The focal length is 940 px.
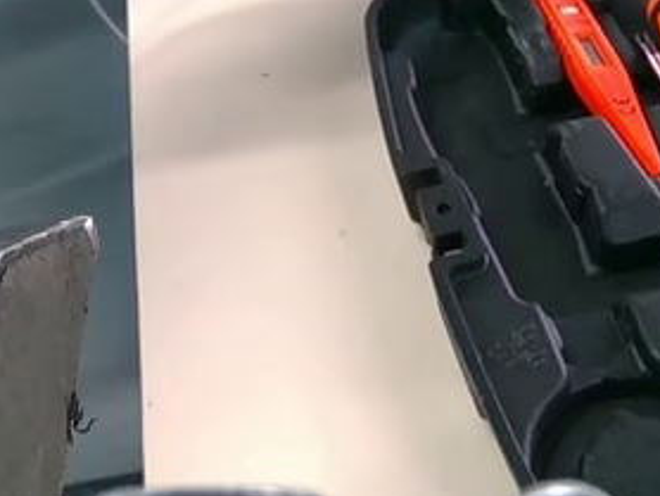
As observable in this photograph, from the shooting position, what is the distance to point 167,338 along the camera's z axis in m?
0.253

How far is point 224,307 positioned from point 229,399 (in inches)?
1.23

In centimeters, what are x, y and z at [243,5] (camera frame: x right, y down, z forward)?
(-3.4, -9.4, 36.8)

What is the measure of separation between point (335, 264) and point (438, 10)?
0.279 feet

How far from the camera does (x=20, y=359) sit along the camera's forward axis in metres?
0.078

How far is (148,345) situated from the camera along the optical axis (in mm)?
253

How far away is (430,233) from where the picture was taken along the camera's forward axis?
216 mm

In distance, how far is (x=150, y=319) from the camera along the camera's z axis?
0.259 m

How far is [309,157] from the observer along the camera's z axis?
0.990 ft

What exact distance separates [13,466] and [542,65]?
0.217m

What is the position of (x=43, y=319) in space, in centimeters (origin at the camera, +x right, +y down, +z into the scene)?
(-2.6, 0.6, 8.6)

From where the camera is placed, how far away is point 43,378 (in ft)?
0.277

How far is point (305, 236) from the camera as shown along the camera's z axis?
0.278m

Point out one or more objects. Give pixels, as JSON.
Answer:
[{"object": "open case", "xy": [523, 250]}]

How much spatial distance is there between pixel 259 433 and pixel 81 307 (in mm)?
133
